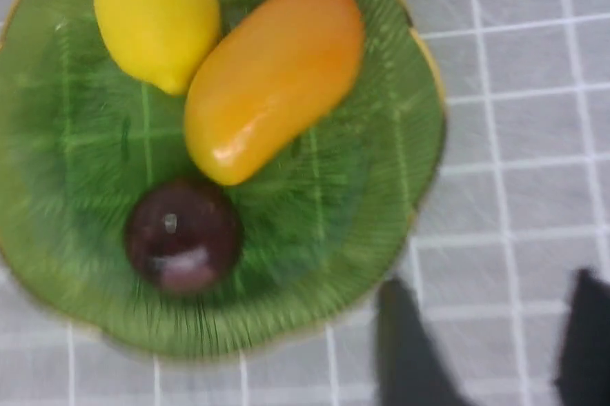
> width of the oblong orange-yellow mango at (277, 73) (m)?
roughly 0.061 m
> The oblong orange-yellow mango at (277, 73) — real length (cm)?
11.1 cm.
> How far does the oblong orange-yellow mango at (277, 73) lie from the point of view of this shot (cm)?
Roughly 29.7 cm.
